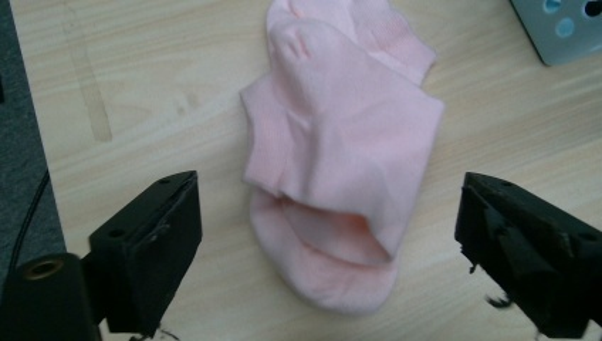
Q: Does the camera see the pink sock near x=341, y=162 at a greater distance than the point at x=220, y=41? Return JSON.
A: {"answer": false}
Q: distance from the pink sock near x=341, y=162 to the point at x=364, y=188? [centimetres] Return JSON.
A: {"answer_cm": 1.5}
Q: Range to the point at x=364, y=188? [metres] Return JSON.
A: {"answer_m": 0.133}
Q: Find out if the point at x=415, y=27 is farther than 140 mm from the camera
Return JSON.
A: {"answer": true}
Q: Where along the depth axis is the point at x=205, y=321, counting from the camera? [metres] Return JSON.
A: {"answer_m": 0.155}
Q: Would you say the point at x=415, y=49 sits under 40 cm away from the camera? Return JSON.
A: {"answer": true}
